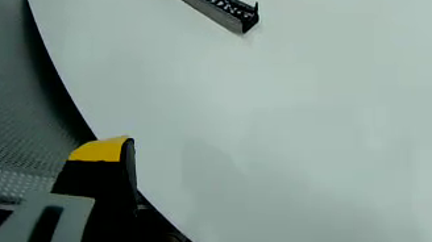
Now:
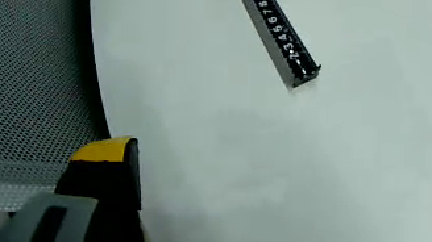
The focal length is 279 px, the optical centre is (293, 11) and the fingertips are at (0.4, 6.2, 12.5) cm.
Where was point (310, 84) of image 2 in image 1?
[256, 27]
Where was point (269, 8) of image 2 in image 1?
out of view
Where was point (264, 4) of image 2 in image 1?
out of view
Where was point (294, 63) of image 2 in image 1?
[237, 15]
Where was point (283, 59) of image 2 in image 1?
[229, 17]
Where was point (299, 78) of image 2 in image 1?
[246, 26]
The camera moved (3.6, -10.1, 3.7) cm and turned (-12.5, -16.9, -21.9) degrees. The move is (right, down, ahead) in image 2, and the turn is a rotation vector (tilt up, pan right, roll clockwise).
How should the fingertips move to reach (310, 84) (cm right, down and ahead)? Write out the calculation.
In image 1: (256, 27)
Lens distortion: small
Corrected for the turn = (256, 27) rotated by (12.5, 16.9, 21.9) degrees = (346, -33)
Disparity in y = -33 − 84 = -117 px
Pixels from centre = -33 − 11 = -44 px
Depth = (focal length × move down − pixels from centre × move ahead) / disparity = (279 × (-10.1) − (-44) × 3.7) / (-117) = (-2817.9 − (-162.8)) / (-117) = -2655.1 / (-117) = 22.7 cm
Right of the camera ≈ 1.5 cm
Down from the camera ≈ 6.1 cm
Offset = (right, down, depth) − fingertips = (1.5, 6.1, 22.7) − (0.4, 6.2, 12.5) = (1.1, -0.1, 10.2) cm
Between the fingers? no
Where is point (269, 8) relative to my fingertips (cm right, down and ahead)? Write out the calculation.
In image 1: out of view, so can't triangulate
Depth ≈ 25.7 cm
Right of the camera = (x − centre x) × depth / focal length = (269 − 293) × 25.7 / 279 = -2.2 cm
Down from the camera = (y − centre y) × depth / focal length = (8 − 11) × 25.7 / 279 = -0.3 cm
Offset = (right, down, depth) − fingertips = (-2.2, -0.3, 25.7) − (0.4, 6.2, 12.5) = (-2.6, -6.5, 13.2) cm
Between the fingers? no
